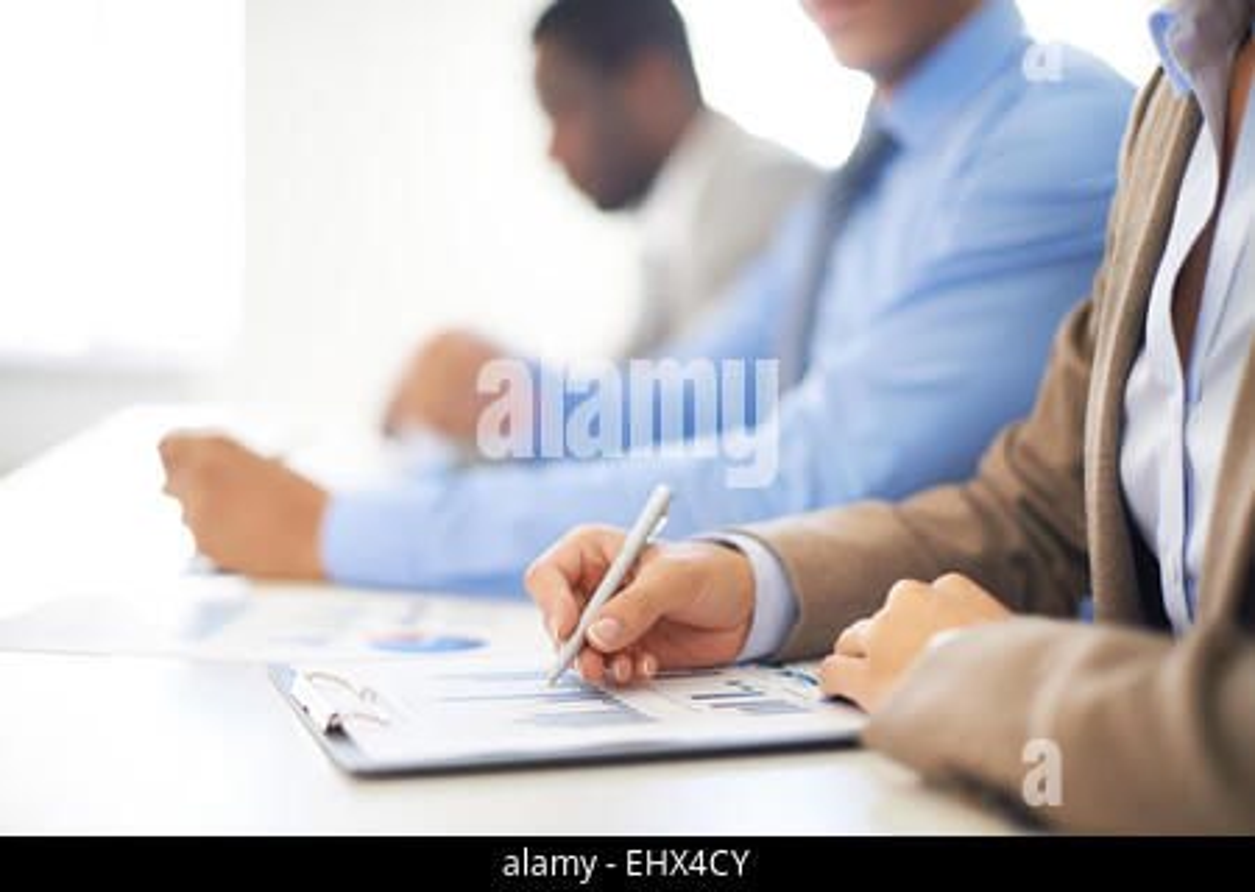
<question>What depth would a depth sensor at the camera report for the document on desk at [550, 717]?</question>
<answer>Roughly 102.8 cm.</answer>
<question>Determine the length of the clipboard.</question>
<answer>Around 27.8 cm, longest side.</answer>
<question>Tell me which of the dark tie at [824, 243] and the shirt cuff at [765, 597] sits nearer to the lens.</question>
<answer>The shirt cuff is nearer.</answer>
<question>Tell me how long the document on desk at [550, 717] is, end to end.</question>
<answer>Approximately 29.0 cm.</answer>
